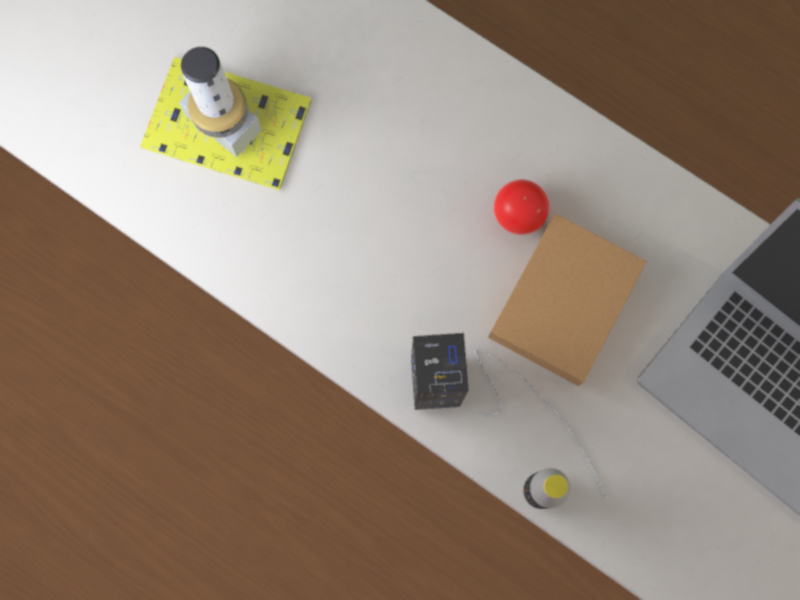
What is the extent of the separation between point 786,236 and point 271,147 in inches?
29.97

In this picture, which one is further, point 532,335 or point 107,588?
point 107,588

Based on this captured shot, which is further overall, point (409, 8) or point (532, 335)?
point (409, 8)

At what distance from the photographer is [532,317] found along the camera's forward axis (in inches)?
62.98

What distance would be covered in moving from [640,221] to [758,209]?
2.960 feet

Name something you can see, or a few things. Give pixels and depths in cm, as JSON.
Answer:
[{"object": "box", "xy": [567, 300], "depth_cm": 160.5}, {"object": "bottle", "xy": [546, 489], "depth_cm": 143.9}]

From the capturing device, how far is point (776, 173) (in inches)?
97.87

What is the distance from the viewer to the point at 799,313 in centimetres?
161.2

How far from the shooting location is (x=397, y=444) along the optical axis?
2.360 meters

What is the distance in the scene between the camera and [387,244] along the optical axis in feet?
5.488

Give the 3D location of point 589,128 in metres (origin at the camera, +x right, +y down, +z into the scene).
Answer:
(0.292, -0.265, 1.712)

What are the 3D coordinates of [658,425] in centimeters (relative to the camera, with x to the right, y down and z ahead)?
(37.7, 18.3, 161.8)

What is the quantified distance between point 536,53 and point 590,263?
1059mm

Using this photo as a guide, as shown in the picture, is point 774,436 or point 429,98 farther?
point 429,98

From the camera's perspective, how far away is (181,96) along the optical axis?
1709mm

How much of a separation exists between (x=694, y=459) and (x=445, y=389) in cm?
42.6

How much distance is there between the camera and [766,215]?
246.6 cm

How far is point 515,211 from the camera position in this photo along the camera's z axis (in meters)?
1.609
